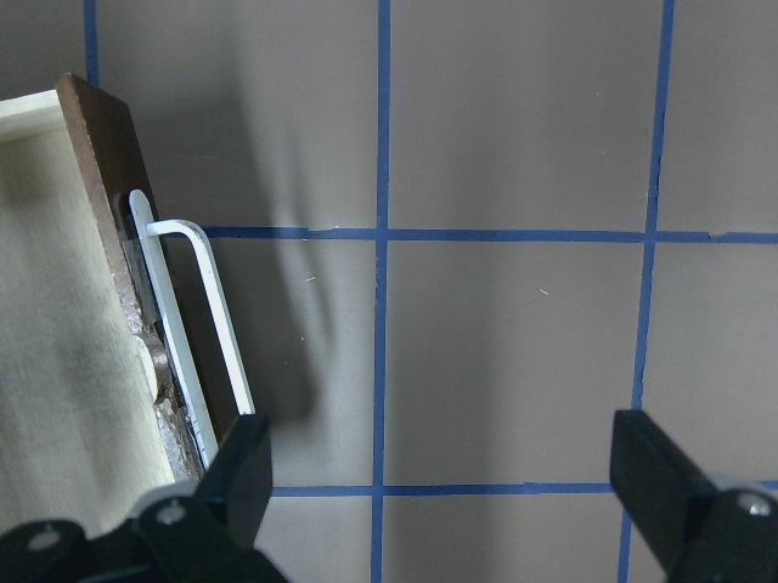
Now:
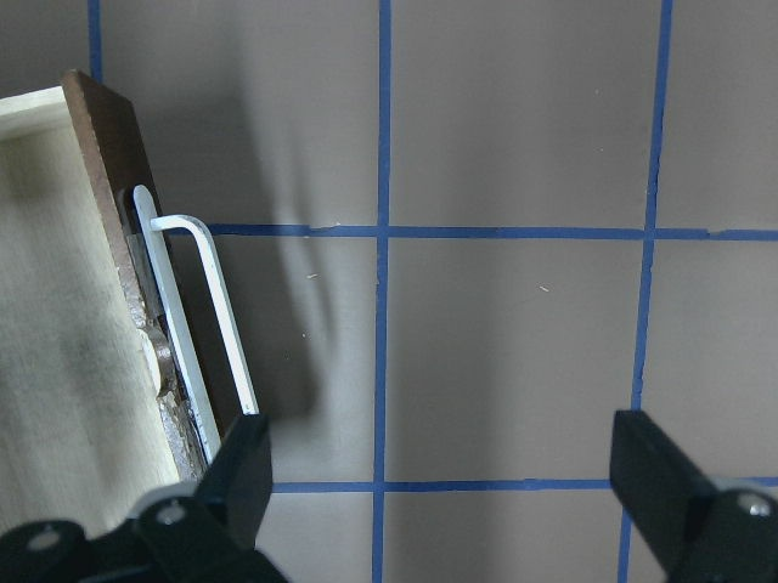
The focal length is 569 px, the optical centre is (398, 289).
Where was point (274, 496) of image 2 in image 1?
[273, 499]
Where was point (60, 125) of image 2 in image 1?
[54, 129]
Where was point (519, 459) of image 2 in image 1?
[519, 463]
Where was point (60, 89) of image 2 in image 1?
[54, 92]
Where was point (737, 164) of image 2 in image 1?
[738, 166]
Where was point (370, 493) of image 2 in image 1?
[368, 497]
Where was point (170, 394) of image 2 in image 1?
[167, 401]
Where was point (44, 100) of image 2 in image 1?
[38, 103]
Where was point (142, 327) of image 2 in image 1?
[139, 333]
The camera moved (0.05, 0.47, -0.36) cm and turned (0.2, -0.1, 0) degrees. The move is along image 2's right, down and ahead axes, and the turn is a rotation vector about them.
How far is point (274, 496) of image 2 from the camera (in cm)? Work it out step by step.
In image 1: (273, 499)
Lens distortion: small
With the camera's turn undone = (273, 499) rotated by (-0.2, 0.1, 0) degrees = (274, 501)
Disparity in y = 501 - 496 = 5 px, too small to triangulate
Depth: about 52.1 cm
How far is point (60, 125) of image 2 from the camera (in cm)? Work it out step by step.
In image 1: (54, 129)
Lens distortion: small
With the camera's turn undone = (54, 129) rotated by (-0.2, 0.1, 0) degrees = (56, 131)
Disparity in y = 131 - 125 = 6 px, too small to triangulate
Depth: about 36.3 cm
